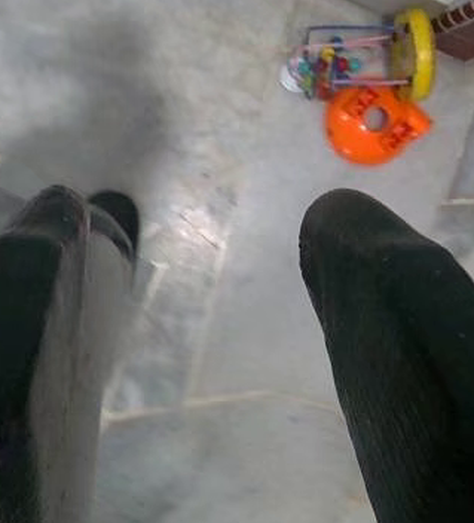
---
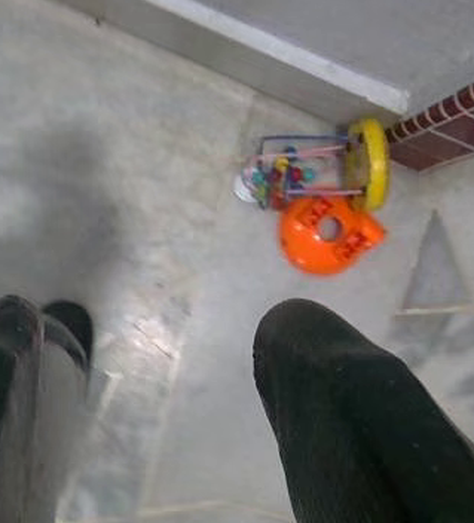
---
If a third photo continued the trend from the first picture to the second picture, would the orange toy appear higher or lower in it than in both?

lower

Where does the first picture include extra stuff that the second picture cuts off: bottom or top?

bottom

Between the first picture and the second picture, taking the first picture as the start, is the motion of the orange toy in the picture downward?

yes

